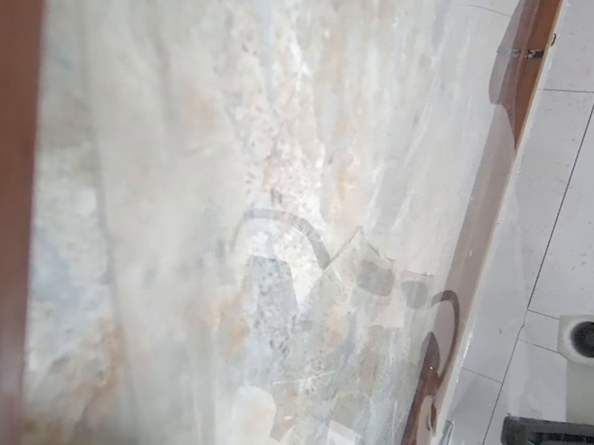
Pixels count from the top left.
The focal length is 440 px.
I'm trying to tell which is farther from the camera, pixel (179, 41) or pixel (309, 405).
pixel (309, 405)

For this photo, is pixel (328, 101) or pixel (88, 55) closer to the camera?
pixel (88, 55)

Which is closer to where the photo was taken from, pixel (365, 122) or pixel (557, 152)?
pixel (365, 122)

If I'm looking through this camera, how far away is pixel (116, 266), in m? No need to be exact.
approximately 0.06 m

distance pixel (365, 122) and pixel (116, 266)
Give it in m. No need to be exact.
approximately 0.09 m

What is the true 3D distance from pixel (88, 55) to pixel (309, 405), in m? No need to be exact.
approximately 0.12 m

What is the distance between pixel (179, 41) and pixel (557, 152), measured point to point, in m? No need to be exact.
approximately 0.60 m

